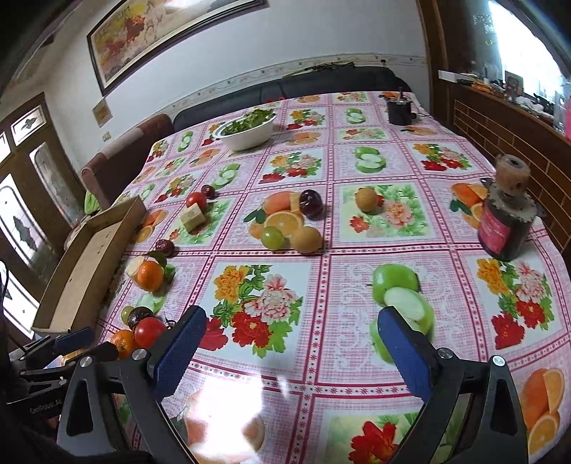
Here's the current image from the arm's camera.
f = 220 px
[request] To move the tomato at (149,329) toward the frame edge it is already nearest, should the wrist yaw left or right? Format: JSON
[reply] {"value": "right"}
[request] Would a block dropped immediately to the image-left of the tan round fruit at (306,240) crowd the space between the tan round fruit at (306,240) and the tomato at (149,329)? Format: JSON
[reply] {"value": "yes"}
